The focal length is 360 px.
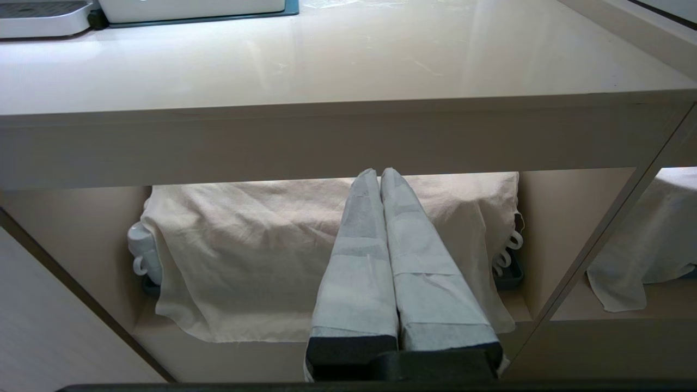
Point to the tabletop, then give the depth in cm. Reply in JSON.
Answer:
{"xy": [337, 60], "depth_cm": 42.3}

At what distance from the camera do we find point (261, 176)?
1.357ft

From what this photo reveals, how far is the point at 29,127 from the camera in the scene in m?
0.36

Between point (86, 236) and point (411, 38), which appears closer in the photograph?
point (411, 38)

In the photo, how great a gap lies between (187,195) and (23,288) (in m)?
0.28

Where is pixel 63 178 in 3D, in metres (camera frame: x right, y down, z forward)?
(-0.334, -0.025, 0.411)

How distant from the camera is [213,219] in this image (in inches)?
26.35

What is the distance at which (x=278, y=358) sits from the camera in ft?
2.56

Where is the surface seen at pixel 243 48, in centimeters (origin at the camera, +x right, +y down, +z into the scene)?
(-13.9, -19.7, 46.0)

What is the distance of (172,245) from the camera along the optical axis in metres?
0.66

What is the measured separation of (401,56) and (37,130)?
15.76 inches

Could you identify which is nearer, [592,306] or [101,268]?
[101,268]

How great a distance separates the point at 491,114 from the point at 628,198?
25.9 centimetres

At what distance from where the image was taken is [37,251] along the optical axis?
49.7 centimetres

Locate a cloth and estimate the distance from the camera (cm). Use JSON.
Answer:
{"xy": [245, 245], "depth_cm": 67.3}

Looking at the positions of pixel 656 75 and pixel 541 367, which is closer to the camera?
pixel 656 75

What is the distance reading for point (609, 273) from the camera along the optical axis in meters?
0.72

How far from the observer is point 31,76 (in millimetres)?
417

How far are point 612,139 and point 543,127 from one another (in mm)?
87
